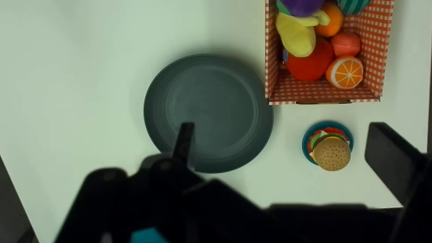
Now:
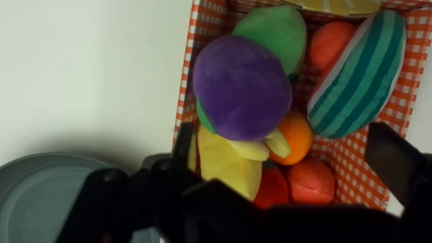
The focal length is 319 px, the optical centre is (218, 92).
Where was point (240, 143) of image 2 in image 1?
[302, 18]
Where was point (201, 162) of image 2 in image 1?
[281, 36]
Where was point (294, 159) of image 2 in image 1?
[334, 30]
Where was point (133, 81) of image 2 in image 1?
[226, 6]
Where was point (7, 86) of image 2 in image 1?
[152, 25]
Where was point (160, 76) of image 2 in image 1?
[242, 0]
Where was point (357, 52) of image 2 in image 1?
out of view
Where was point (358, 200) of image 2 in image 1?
[374, 45]
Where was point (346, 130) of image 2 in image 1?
[361, 4]
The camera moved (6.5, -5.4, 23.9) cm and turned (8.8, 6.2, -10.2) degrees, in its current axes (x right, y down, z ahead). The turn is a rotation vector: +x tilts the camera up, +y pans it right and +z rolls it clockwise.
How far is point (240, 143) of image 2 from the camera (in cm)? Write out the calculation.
Same point in image 1: (302, 18)
Lens distortion: small
Corrected for the turn = (302, 18) rotated by (-8.8, -6.2, 10.2) degrees = (272, 81)
Parallax in y = 81 - 143 = -62 px
Pixels from centre = 81 - 92 = -11 px
Depth = (focal length * move down - pixels from centre * move ahead) / parallax = (319 * (-5.4) - (-11) * 23.9) / (-62) = (-1722.6 - (-262.9)) / (-62) = -1459.7 / (-62) = 23.5 cm
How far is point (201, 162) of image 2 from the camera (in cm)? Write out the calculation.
Same point in image 1: (281, 36)
Lens distortion: small
Corrected for the turn = (281, 36) rotated by (-8.8, -6.2, 10.2) degrees = (250, 94)
Parallax in y = 94 - 162 = -68 px
Pixels from centre = 94 - 92 = 2 px
Depth = (focal length * move down - pixels from centre * move ahead) / parallax = (319 * (-5.4) - 2 * 23.9) / (-68) = (-1722.6 - 47.8) / (-68) = -1770.4 / (-68) = 26.0 cm
